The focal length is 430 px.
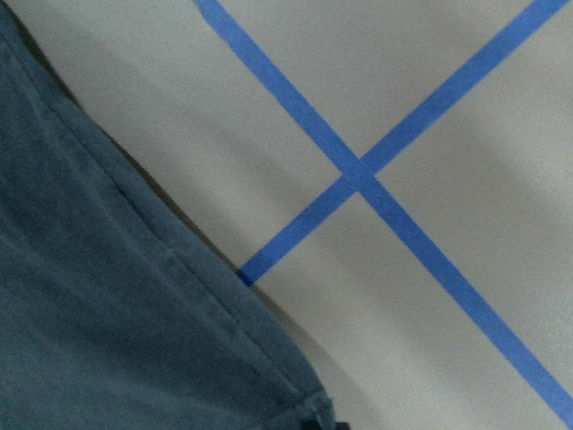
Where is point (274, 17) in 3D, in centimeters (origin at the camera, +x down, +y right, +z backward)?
(-9.0, -0.6, -19.4)

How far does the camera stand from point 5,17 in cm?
20.9

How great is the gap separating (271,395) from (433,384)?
7.6 centimetres

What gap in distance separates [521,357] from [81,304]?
0.675ft

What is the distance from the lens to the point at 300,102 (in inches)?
7.67

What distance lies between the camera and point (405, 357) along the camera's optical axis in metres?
0.198

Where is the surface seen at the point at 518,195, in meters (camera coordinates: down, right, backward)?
(-0.009, 0.101, -0.185)

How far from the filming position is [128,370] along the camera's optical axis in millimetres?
198

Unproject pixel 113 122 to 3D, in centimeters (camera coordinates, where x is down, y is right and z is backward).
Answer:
(-4.5, -8.4, -20.9)

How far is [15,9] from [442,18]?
8.08 inches

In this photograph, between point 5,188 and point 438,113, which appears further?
point 5,188

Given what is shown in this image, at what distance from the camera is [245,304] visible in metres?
0.193

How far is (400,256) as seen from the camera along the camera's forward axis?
19.4 cm

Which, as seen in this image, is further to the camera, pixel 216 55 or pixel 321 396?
pixel 216 55

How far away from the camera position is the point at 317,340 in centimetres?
20.3

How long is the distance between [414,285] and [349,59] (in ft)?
0.348

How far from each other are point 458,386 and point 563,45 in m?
0.155

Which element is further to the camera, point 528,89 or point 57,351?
point 57,351

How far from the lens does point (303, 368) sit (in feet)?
0.597

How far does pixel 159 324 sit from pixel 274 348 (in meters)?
0.055

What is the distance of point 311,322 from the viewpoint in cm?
20.3
